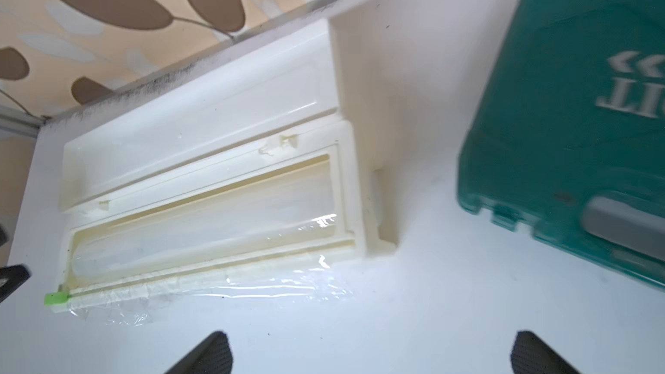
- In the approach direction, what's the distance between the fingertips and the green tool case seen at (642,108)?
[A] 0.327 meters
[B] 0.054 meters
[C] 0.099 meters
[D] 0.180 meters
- C
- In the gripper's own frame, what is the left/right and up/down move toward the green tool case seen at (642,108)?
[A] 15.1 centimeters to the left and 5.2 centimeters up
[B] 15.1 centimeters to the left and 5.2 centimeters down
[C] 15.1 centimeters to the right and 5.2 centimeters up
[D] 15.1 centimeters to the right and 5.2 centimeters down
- C
